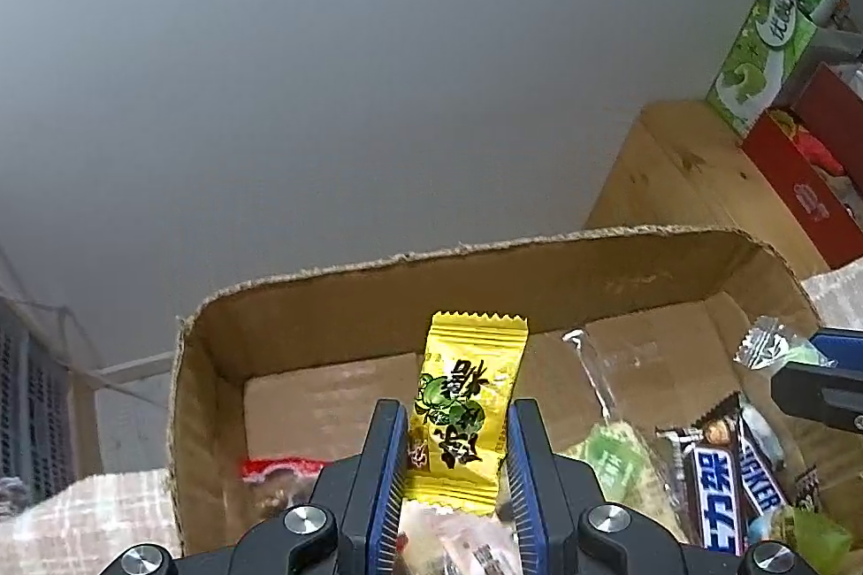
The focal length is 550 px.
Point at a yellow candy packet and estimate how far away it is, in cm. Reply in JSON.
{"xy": [474, 352], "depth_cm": 12.6}
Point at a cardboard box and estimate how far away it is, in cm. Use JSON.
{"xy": [282, 364], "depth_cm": 21.8}
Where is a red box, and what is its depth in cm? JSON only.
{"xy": [837, 236], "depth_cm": 63.7}
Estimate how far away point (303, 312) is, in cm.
19.7
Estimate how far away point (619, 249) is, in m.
0.223
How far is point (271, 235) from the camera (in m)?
0.728
